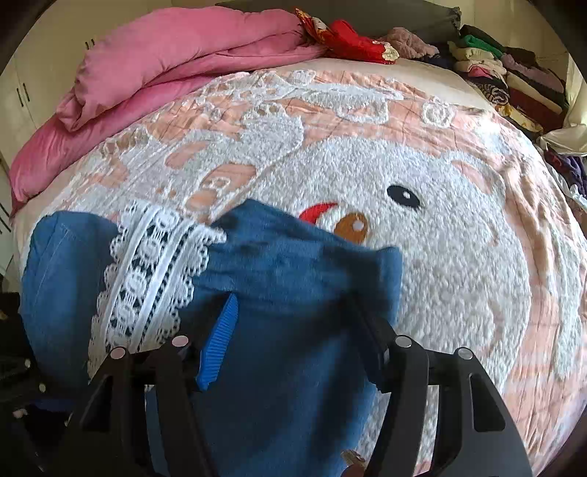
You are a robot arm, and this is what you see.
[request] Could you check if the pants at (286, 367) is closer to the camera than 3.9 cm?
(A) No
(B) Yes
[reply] A
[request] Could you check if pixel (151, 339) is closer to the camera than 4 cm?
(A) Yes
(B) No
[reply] B
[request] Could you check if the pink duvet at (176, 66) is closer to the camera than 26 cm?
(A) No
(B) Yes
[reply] A
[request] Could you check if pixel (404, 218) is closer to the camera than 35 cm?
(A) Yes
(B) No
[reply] A
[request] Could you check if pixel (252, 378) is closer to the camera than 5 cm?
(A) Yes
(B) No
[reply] B
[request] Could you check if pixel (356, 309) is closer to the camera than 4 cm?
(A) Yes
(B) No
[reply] B
